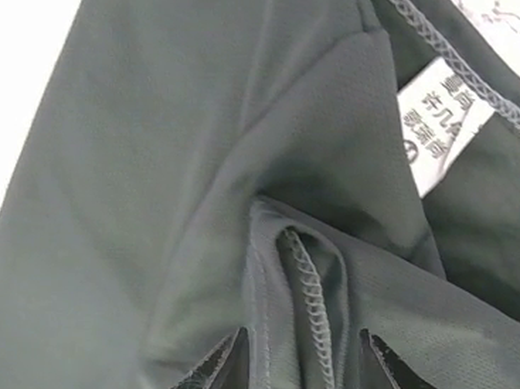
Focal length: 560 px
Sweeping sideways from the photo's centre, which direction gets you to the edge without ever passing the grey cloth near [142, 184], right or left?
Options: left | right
right
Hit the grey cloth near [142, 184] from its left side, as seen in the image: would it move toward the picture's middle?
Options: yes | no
yes
